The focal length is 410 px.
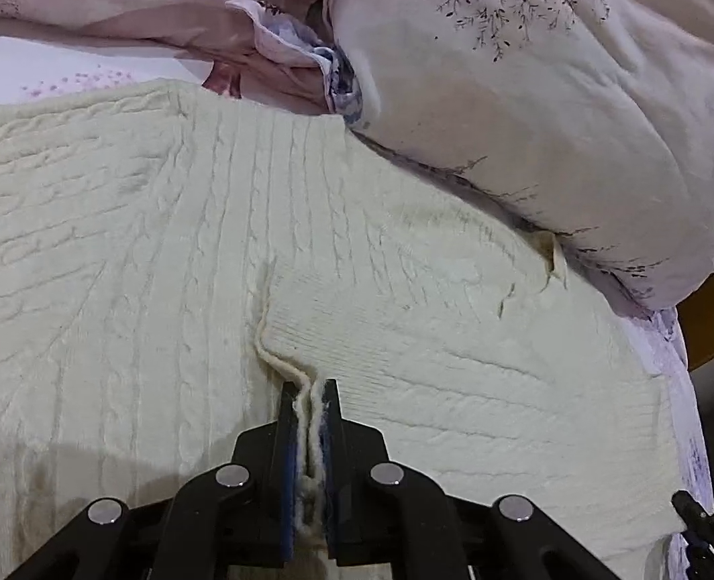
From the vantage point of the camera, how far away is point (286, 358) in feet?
0.413

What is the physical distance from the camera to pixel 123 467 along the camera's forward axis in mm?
83

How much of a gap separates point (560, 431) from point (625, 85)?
0.650ft

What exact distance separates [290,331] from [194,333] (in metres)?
0.032

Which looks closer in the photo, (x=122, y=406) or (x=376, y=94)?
(x=122, y=406)

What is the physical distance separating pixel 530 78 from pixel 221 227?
0.573 ft

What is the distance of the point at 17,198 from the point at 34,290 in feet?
0.116

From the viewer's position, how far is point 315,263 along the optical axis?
156 millimetres

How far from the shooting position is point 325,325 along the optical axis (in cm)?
14.1

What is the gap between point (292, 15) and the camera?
211mm

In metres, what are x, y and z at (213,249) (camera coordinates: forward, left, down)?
(0.132, 0.048, -0.014)

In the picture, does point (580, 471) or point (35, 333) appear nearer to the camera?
point (35, 333)

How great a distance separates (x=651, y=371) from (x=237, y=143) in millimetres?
447

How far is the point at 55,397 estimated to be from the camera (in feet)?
0.261

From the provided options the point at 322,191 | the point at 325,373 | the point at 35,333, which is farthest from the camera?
the point at 322,191

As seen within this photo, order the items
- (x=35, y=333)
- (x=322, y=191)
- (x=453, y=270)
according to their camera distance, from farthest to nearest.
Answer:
(x=453, y=270) → (x=322, y=191) → (x=35, y=333)

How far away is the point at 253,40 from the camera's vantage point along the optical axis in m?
0.195

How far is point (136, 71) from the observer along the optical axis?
16.5cm

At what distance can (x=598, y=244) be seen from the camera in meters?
0.293

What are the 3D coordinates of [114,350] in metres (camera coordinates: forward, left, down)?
(0.096, 0.065, 0.016)

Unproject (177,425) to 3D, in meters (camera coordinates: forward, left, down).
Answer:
(0.097, 0.046, 0.036)

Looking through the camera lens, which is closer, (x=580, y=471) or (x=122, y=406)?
(x=122, y=406)

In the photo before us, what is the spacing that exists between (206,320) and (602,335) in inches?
11.42
